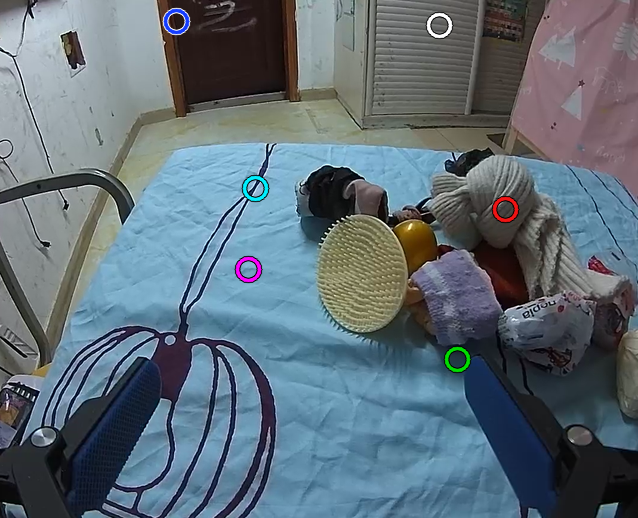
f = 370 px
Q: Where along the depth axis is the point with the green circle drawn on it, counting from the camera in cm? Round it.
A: 20 centimetres.
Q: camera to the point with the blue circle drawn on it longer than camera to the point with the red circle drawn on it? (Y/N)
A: Y.
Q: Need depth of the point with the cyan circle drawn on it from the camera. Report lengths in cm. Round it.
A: 32 centimetres.
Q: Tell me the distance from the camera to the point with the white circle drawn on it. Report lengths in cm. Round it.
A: 170 centimetres.
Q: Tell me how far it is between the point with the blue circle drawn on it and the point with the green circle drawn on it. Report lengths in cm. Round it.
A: 258 centimetres.
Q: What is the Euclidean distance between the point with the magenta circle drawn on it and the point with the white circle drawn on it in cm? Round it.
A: 211 centimetres.
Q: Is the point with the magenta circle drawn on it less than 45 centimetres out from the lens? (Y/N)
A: Y.
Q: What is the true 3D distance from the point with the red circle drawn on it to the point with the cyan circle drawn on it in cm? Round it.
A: 21 centimetres.
